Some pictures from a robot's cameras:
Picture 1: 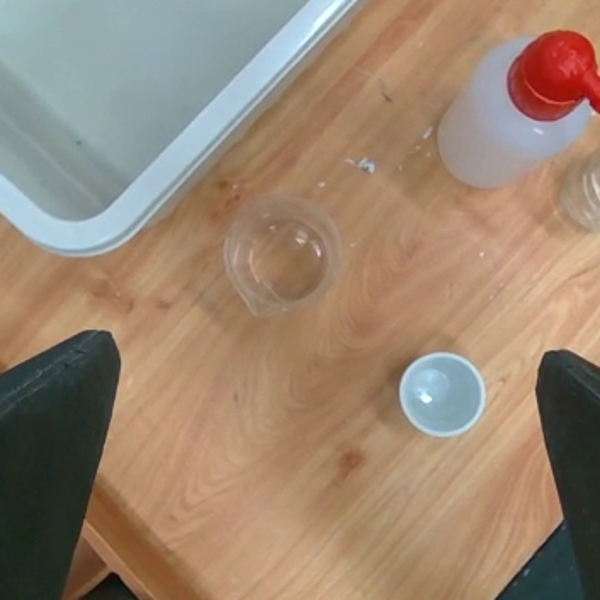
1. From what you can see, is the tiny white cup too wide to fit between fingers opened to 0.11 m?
no
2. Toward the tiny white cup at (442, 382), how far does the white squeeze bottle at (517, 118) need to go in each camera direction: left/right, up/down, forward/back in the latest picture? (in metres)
0.021 m left, then 0.131 m down, then 0.081 m forward
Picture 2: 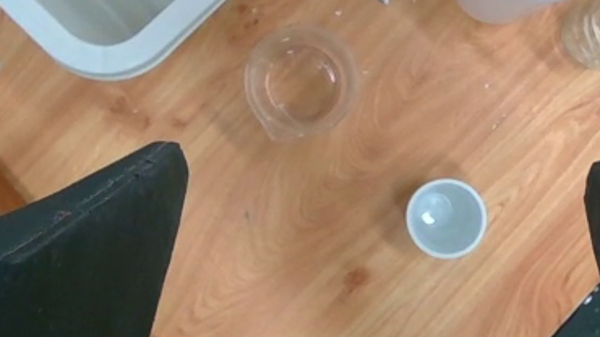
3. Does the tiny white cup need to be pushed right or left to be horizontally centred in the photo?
left
